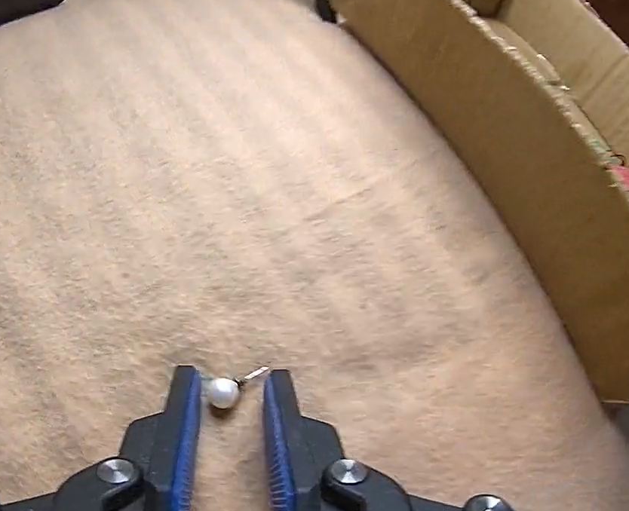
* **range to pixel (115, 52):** 17.8 centimeters
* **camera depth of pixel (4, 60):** 15.8 centimeters
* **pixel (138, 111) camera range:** 16.3 centimeters
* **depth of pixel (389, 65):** 22.2 centimeters
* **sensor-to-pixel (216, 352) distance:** 12.7 centimeters
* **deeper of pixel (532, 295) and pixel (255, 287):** pixel (532, 295)
